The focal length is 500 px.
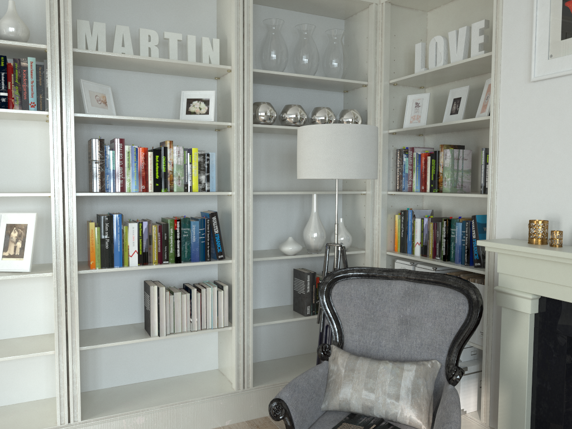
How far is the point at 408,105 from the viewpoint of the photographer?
128 inches

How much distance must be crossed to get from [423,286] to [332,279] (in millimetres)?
444

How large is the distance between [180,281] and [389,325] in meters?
1.44

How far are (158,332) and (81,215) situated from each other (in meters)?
0.82

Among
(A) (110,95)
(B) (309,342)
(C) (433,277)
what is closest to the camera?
(C) (433,277)

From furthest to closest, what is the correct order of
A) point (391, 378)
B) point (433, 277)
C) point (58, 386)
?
point (58, 386), point (433, 277), point (391, 378)

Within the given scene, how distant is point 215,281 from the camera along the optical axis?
3100 millimetres

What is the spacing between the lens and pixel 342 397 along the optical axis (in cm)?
217

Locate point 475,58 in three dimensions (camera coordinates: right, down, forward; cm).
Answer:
(101, -83, 264)

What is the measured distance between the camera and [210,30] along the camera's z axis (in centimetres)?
316

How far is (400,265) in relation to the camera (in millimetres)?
3296

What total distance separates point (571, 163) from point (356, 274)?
3.55 feet

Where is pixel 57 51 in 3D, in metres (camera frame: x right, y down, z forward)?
(-1.13, -0.80, 2.44)

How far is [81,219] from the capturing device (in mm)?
2888

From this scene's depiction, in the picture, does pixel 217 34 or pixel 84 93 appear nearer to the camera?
pixel 84 93

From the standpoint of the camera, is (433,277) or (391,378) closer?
(391,378)

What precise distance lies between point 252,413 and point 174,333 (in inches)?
27.8

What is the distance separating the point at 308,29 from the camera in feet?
10.7

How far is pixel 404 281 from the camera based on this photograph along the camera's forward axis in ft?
7.94

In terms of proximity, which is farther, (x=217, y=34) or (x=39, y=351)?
(x=217, y=34)

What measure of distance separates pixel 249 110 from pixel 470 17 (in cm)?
150

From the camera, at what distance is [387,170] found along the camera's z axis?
3322 millimetres

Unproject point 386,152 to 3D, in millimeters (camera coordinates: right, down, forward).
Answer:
(674, -416, 3311)
